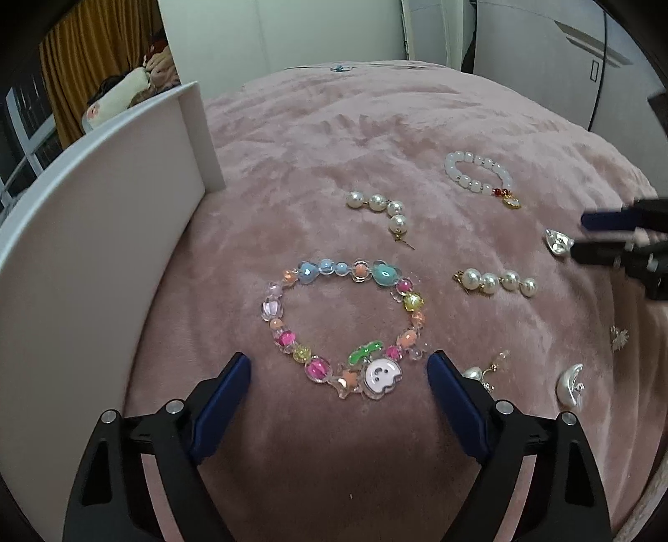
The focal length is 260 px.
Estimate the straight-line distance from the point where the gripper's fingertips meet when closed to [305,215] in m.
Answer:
0.090

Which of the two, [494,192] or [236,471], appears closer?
[236,471]

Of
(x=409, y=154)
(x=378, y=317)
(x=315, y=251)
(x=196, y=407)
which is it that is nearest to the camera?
(x=196, y=407)

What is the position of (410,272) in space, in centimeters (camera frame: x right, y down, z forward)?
(3.9, -0.8, 13.4)

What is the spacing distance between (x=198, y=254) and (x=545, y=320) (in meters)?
0.225

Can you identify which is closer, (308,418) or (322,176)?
(308,418)

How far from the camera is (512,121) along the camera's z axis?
0.814 ft

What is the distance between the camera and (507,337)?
11.2cm

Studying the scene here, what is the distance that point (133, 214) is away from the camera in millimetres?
103

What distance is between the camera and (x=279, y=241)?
0.495ft

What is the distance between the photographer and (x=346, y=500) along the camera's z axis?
3.00 inches

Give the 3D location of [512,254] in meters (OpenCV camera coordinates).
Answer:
(0.116, -0.022, 0.140)

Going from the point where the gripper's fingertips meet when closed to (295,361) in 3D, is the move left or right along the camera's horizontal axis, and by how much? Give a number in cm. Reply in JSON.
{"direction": "left", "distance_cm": 1.8}

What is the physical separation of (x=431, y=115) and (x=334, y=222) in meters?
0.234

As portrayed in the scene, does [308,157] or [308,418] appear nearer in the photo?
[308,418]

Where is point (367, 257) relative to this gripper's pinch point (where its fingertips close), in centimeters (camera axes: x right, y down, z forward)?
(1.7, -5.1, 1.0)

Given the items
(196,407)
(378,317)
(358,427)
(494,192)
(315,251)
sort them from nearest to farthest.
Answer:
1. (196,407)
2. (358,427)
3. (378,317)
4. (315,251)
5. (494,192)

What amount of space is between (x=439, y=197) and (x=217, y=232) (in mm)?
160

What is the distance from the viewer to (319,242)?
149mm

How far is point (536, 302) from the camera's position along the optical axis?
0.122 metres

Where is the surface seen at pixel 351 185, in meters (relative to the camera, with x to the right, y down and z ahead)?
(0.011, -0.076, 0.180)

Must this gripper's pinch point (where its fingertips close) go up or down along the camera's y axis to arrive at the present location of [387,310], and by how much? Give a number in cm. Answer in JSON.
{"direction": "up", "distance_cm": 2.4}

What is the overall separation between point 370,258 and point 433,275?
0.036m

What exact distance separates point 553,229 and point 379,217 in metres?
0.145

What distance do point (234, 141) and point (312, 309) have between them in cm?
24.3

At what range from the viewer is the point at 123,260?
9.9 centimetres

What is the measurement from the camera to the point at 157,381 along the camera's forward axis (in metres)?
0.105
